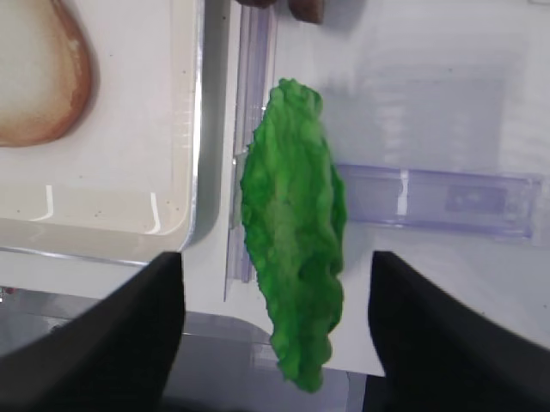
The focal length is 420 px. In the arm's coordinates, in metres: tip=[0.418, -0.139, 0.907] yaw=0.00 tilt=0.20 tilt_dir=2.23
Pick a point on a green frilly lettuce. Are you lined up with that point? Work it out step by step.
Green frilly lettuce: pixel (290, 184)
Spot straight below the gripper: (287, 237)
Offset right in the picture: about 0.001 m
Offset up in the picture: about 0.020 m
Picture right, in the arm's axes = (cos(yaw), sin(yaw)) = (cos(0.00), sin(0.00)) = (1.000, 0.000)
Picture up, in the arm's axes = (-sin(yaw), cos(yaw)) = (0.000, 1.000)
Move = offset right * picture right + offset up * picture up = 0.001 * (1.000, 0.000) + 0.020 * (0.000, 1.000) = (0.001, 0.020) m
Target = tip + move = (0.418, -0.139) + (0.001, 0.020) = (0.419, -0.119) m
Distance to move = sqrt(0.001^2 + 0.020^2) = 0.02002 m
Lined up (within 0.02 m)? 0.02002 >= 0.02, so no
